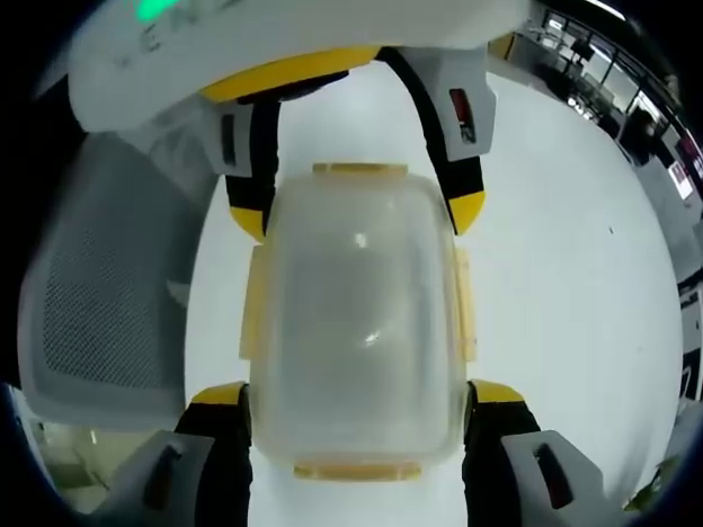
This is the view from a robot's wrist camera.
How far does the camera sit from the spot at pixel (240, 324)?
A) 18.2cm
B) 11.7cm
C) 7.6cm
D) 28.1cm
A
Which is further into the scene, the spot at pixel (475, 140) or the spot at pixel (367, 187)?
A) the spot at pixel (367, 187)
B) the spot at pixel (475, 140)
A
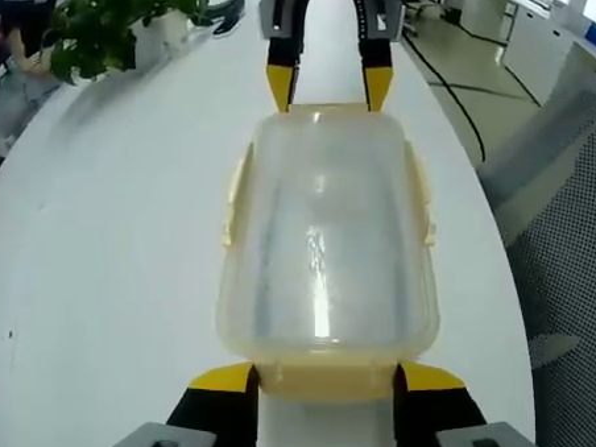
How far does the camera sit from the spot at pixel (214, 238)?
A) 24.0cm
B) 56.8cm
C) 15.6cm
D) 36.9cm
A
Which is further into the scene, the spot at pixel (379, 94) or the spot at pixel (522, 98)?
A) the spot at pixel (522, 98)
B) the spot at pixel (379, 94)
A
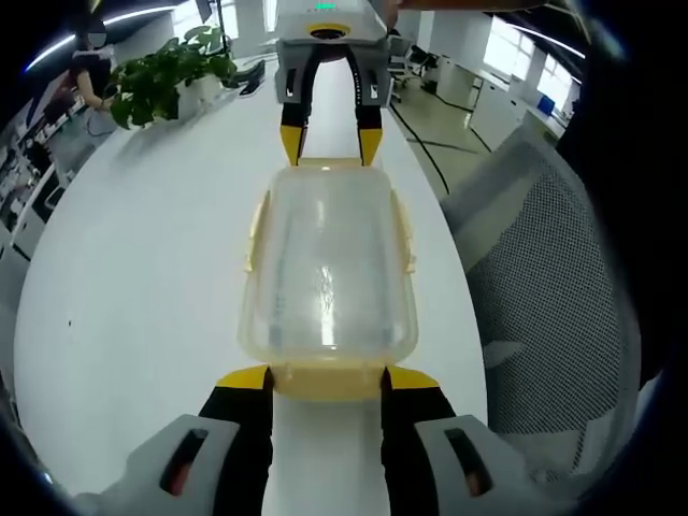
How far does the camera sit from the spot at pixel (452, 382)?
A) 17.8cm
B) 6.7cm
C) 10.9cm
D) 4.1cm
A
Which is further into the scene, the spot at pixel (213, 409) or the spot at pixel (301, 99)?
A) the spot at pixel (213, 409)
B) the spot at pixel (301, 99)
B
